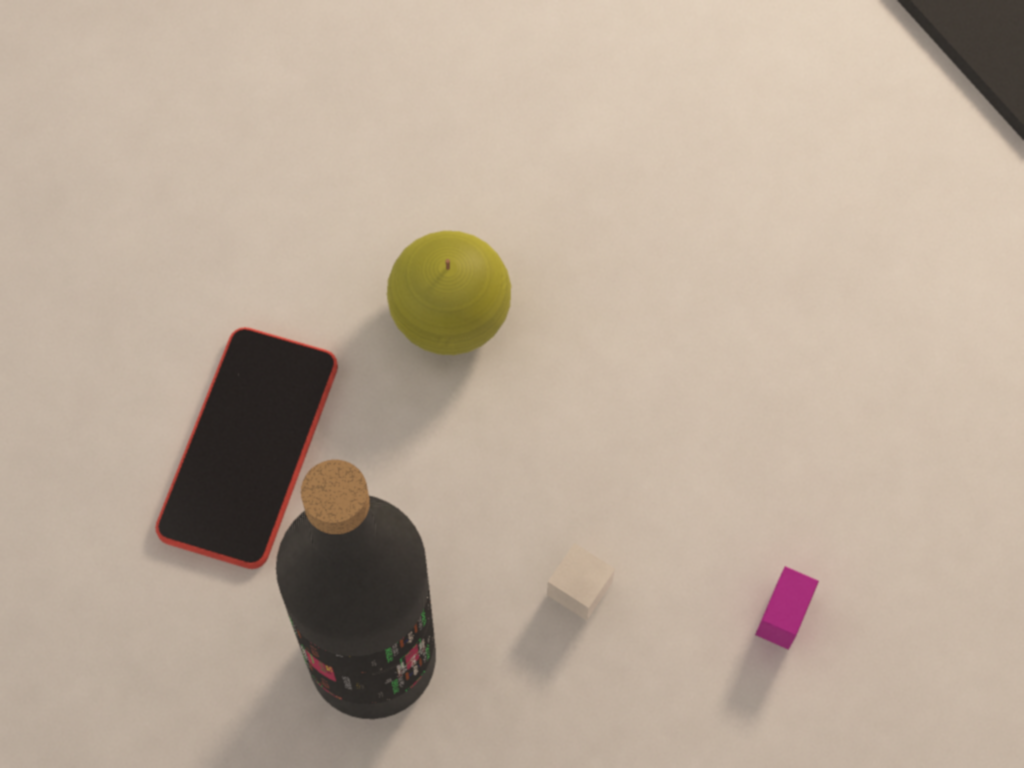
If you stretched a string from the spot at (135, 472) straight to the phone seen at (247, 448), how long would it be?
a) 7 centimetres b) 4 centimetres c) 20 centimetres d) 12 centimetres

a) 7 centimetres

Is the phone seen at (247, 448) farther from the camera than the bottle seen at (357, 595), or is it the other way around?
a) the bottle b) the phone

b) the phone

Looking at this photo, what's the depth of the spot at (485, 644)?
a) 226 centimetres b) 441 centimetres c) 861 centimetres d) 116 centimetres

d) 116 centimetres

Tell me the distance between the spot at (157, 674) and the bottle seen at (357, 595).
a) 12 centimetres b) 25 centimetres

b) 25 centimetres

What is the distance between the camera and the block seen at (787, 608)?
a) 257 centimetres b) 171 centimetres c) 387 centimetres d) 113 centimetres

d) 113 centimetres

What is the direct line distance between the spot at (410, 692) and the block seen at (787, 608)?
a) 22 centimetres b) 42 centimetres

a) 22 centimetres

Work out how far the spot at (410, 692) is from the camera's viewpoint.
a) 210 centimetres b) 111 centimetres c) 395 centimetres d) 745 centimetres

b) 111 centimetres

Depth of the spot at (461, 277) from the viewer?
a) 175 centimetres b) 117 centimetres c) 78 centimetres d) 52 centimetres

b) 117 centimetres

